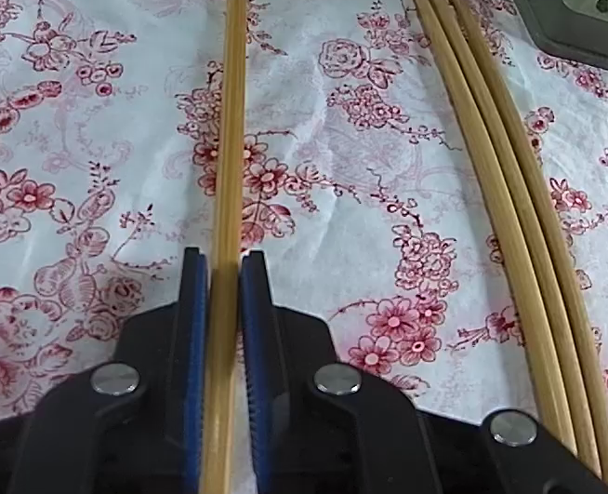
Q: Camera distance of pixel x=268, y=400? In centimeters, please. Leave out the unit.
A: 8.4
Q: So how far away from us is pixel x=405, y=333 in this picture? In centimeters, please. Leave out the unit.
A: 14.1
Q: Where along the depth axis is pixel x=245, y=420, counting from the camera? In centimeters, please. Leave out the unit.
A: 12.1
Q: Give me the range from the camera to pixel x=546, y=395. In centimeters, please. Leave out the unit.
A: 14.0
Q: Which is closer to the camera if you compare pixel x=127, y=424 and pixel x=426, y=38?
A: pixel x=127, y=424
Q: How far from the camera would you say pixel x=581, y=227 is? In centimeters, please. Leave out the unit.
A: 17.7
